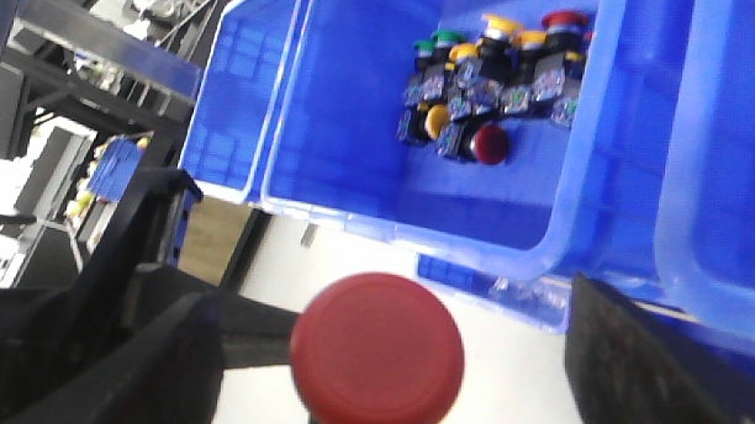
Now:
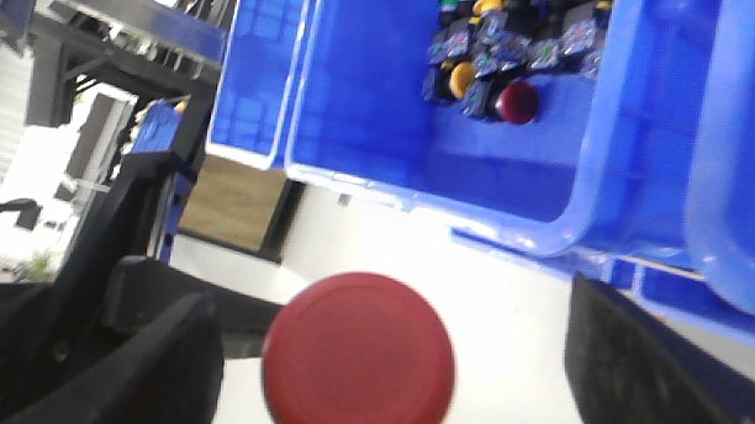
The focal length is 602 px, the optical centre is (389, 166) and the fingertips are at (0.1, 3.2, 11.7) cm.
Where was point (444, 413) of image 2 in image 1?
[454, 398]
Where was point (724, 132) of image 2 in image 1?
[691, 163]
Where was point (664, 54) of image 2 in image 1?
[633, 99]
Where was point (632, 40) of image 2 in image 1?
[603, 84]
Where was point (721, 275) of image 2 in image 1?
[686, 293]
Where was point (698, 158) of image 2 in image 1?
[665, 189]
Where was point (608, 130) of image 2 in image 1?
[584, 162]
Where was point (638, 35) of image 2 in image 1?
[611, 78]
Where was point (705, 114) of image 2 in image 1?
[671, 149]
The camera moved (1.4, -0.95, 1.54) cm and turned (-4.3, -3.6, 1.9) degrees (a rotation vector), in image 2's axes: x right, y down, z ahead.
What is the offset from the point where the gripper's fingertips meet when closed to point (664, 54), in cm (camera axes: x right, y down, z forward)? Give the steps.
Match in image 1: (633, 99)
Lens distortion: small, but the shift is too small to rely on once the turn is undone
Estimated depth ≈ 26.1 cm
Right of the camera = (x - centre x) * depth / focal length = (664 - 389) * 26.1 / 602 = 11.9 cm
Down from the camera = (y - centre y) * depth / focal length = (54 - 166) * 26.1 / 602 = -4.9 cm
Offset = (right, down, depth) - fingertips = (11.9, -4.9, 26.1) - (0.1, 3.2, 11.7) = (11.8, -8.1, 14.4) cm
Between the fingers? no
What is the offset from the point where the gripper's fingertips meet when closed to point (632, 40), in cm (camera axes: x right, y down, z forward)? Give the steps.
Match in image 1: (603, 84)
Lens distortion: small, but the shift is too small to rely on once the turn is undone
Estimated depth ≈ 25.3 cm
Right of the camera = (x - centre x) * depth / focal length = (632 - 389) * 25.3 / 602 = 10.2 cm
Down from the camera = (y - centre y) * depth / focal length = (40 - 166) * 25.3 / 602 = -5.3 cm
Offset = (right, down, depth) - fingertips = (10.2, -5.3, 25.3) - (0.1, 3.2, 11.7) = (10.1, -8.5, 13.6) cm
Between the fingers? no
